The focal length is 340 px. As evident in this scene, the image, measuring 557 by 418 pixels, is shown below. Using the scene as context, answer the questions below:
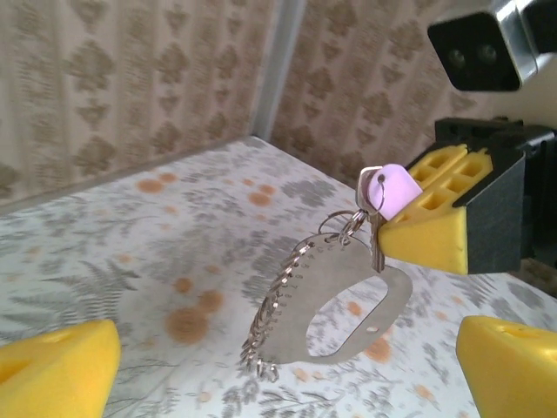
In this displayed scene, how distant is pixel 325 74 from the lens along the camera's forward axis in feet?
2.440

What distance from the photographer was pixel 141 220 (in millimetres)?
474

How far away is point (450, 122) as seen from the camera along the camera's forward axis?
0.200 m

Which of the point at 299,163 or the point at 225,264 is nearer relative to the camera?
the point at 225,264

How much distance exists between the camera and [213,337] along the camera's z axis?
35.8 centimetres

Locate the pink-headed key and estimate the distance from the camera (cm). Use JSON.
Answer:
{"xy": [389, 188], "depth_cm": 15.5}

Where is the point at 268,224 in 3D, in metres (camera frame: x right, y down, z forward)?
(-0.021, 0.024, 0.548)

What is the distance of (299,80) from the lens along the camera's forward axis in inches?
30.78

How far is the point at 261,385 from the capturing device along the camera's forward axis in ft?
1.082

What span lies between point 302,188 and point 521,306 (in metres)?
0.423

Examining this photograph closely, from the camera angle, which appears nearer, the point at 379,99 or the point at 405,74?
the point at 405,74

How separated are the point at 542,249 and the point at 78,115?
0.544 m

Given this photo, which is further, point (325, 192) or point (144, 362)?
point (325, 192)

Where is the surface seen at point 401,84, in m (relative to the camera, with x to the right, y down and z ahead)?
(0.237, -0.247, 0.665)

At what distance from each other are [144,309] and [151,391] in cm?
9.0

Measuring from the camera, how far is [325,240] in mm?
173

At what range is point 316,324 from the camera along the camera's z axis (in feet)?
1.340

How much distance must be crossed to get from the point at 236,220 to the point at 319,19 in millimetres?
477
